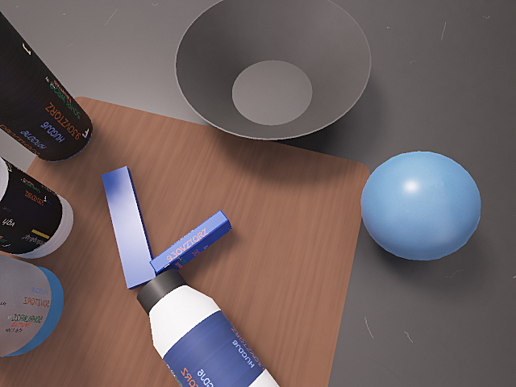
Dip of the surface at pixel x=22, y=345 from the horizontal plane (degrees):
89
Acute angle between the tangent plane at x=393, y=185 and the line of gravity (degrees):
49
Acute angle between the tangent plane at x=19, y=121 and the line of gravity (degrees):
0
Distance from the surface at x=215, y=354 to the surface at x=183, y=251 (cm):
7.0
